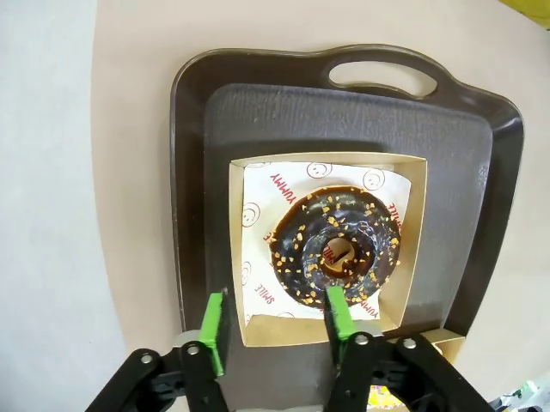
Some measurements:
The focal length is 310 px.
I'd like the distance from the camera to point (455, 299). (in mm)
282mm

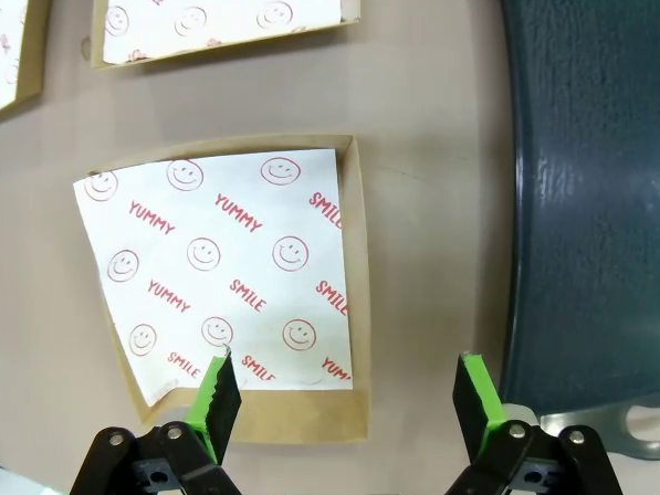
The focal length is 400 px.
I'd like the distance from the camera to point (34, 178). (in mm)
206mm

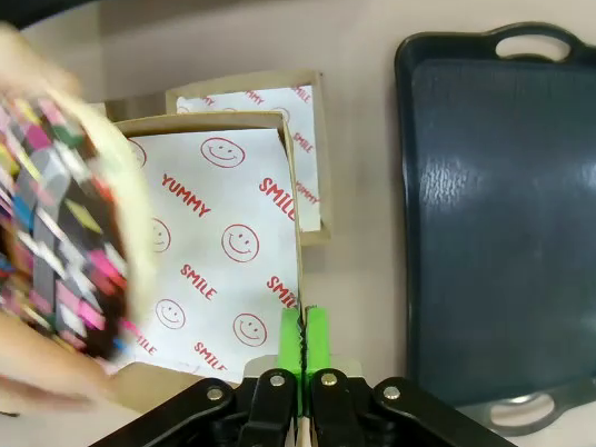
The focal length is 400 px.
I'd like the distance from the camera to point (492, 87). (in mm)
327mm

